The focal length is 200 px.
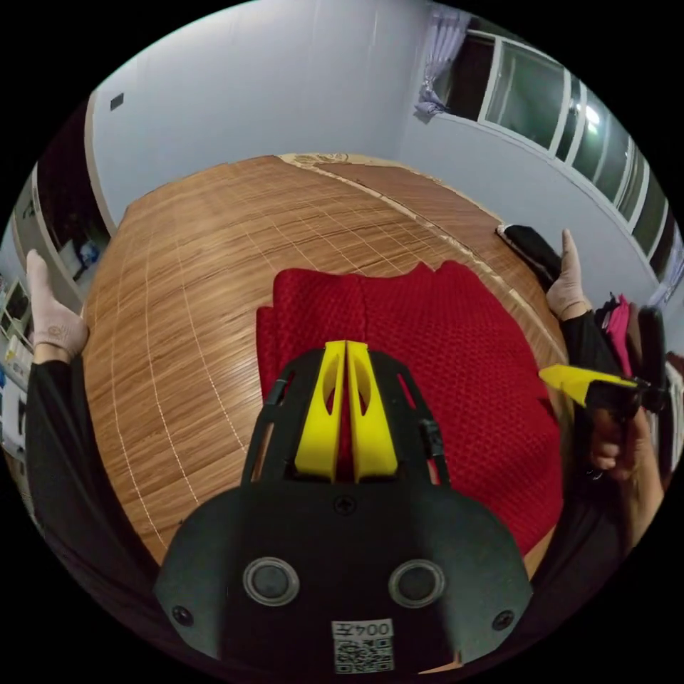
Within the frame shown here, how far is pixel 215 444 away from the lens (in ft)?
0.513

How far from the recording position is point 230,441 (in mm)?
161

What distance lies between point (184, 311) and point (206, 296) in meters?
0.038

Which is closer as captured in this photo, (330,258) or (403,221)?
(330,258)

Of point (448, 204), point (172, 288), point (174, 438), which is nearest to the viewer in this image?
point (174, 438)

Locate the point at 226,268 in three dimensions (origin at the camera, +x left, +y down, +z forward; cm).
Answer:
(18.9, -12.8, 27.2)

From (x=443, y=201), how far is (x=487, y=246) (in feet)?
1.169

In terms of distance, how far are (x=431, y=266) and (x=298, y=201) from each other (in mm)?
370

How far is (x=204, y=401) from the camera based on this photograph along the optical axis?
0.571 ft

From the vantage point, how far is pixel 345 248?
13.16 inches

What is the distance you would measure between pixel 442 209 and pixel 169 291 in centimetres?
83.0

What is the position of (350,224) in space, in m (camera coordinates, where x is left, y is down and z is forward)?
(-0.012, -0.269, 0.386)

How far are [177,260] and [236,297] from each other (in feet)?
0.620

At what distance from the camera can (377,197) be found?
518 mm

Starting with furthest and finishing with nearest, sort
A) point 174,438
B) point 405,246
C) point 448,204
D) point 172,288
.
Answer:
1. point 448,204
2. point 405,246
3. point 172,288
4. point 174,438

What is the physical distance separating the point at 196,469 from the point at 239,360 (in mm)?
124

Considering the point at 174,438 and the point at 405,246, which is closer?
the point at 174,438

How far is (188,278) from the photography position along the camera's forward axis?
252 mm

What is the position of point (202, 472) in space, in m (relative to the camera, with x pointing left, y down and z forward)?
(0.135, 0.117, 0.140)

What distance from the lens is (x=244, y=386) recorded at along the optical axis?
19.1 centimetres

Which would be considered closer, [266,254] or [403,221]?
[266,254]

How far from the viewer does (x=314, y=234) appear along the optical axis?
34.5 cm

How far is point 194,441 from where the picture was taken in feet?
0.500
